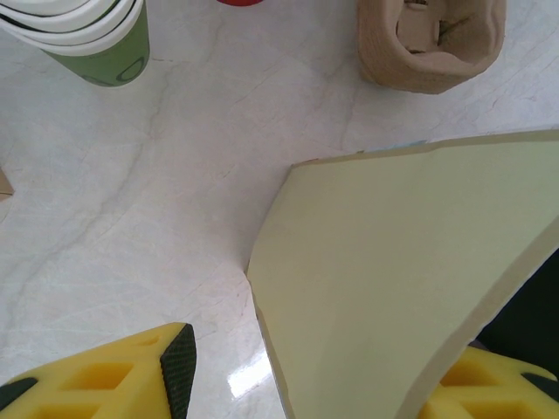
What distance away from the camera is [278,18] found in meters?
0.318

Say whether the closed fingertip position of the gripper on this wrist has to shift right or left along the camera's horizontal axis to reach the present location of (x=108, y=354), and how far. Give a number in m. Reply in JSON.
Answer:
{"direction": "left", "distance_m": 0.035}

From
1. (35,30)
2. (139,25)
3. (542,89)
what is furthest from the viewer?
(542,89)

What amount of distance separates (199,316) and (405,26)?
0.311m

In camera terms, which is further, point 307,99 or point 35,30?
point 307,99

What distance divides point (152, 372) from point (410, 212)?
7.3 cm

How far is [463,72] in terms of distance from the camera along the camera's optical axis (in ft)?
0.844

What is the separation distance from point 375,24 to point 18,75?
0.285 meters

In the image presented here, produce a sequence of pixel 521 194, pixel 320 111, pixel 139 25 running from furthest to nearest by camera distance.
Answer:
1. pixel 320 111
2. pixel 139 25
3. pixel 521 194

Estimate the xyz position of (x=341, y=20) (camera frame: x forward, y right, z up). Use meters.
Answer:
(0.331, 0.066, 0.185)

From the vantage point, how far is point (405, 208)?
0.096m

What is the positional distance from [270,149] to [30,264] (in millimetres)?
225

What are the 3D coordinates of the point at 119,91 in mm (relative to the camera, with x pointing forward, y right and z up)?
(291, -133, 102)

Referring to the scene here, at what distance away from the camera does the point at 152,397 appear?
0.064 m

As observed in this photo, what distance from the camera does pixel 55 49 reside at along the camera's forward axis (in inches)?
7.30

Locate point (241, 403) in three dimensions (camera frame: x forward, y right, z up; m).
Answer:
(0.318, -0.031, -0.180)

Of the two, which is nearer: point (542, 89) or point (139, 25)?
point (139, 25)

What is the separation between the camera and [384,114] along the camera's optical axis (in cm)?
34.2

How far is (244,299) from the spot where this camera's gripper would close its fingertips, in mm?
231

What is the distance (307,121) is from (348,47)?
0.280ft

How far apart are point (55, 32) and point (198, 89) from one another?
0.142 m

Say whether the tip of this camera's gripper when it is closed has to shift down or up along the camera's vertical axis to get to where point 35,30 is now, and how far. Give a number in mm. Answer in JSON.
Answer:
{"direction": "up", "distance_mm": 124}

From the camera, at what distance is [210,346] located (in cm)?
31.1

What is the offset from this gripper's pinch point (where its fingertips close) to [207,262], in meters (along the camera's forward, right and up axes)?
(0.216, -0.061, -0.011)

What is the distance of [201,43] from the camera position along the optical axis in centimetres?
30.4

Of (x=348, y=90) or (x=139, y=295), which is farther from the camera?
(x=348, y=90)

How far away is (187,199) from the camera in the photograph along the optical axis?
0.304 m
